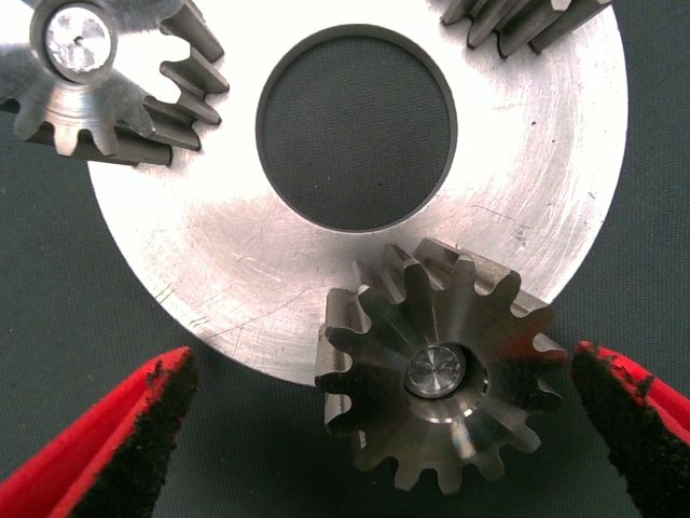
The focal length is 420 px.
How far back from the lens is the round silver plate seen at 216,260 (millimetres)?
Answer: 109 millimeters
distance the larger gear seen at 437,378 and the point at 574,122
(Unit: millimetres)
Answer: 75 millimeters
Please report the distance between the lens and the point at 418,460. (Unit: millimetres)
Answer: 86 millimeters
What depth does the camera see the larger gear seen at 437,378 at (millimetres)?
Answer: 87 millimeters
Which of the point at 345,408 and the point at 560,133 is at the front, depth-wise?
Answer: the point at 345,408
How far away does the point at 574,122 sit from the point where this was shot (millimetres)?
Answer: 107 millimeters
